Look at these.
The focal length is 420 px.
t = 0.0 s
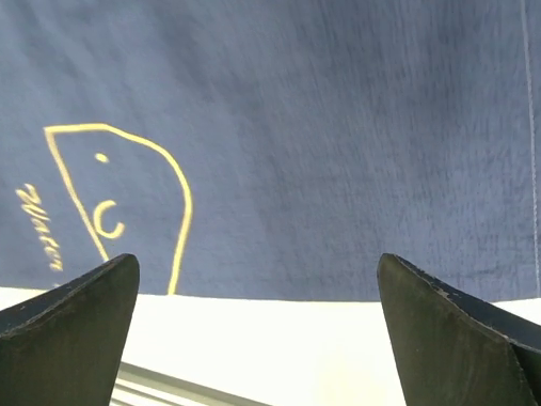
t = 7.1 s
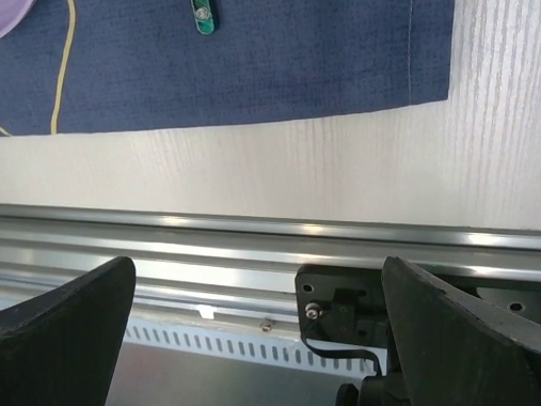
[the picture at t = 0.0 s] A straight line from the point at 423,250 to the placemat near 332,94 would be 9.9 cm long.
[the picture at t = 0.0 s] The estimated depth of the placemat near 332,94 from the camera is 21.0 cm.
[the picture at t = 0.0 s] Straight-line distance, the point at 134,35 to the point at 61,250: 21.8 cm.
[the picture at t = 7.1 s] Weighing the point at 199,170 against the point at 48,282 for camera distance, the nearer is the point at 199,170.
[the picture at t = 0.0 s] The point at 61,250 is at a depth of 36.8 cm.
